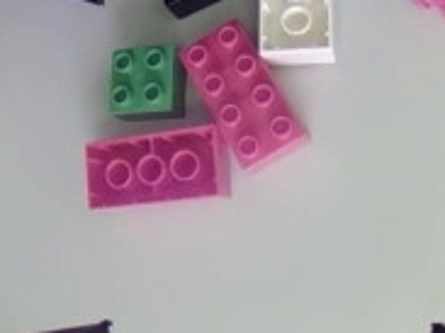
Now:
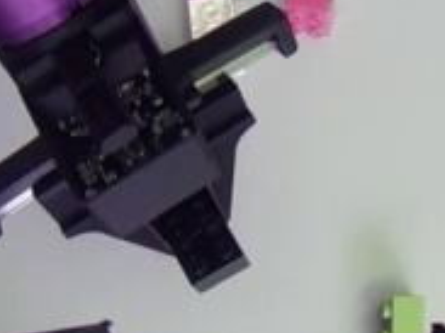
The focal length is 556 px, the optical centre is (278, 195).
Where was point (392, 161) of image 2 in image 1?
out of view
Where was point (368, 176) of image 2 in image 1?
out of view
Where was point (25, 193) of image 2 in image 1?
out of view
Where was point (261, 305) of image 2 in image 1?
out of view
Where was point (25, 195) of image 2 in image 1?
out of view
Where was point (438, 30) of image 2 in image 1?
out of view
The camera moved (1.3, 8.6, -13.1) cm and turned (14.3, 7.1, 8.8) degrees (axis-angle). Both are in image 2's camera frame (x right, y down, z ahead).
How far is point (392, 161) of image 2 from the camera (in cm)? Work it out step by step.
Same point in image 1: out of view, so can't triangulate
Estimated depth ≈ 36.1 cm
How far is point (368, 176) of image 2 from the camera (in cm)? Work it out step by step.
Same point in image 1: out of view, so can't triangulate
Estimated depth ≈ 36.0 cm
